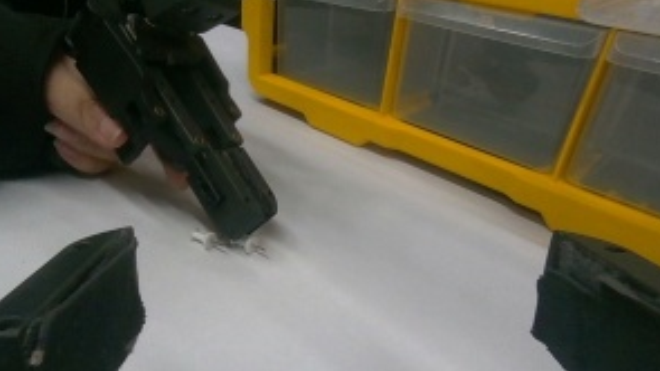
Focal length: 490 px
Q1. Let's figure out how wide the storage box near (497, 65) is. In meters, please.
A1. About 0.110 meters.

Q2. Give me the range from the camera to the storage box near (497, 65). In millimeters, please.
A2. About 278 millimeters.

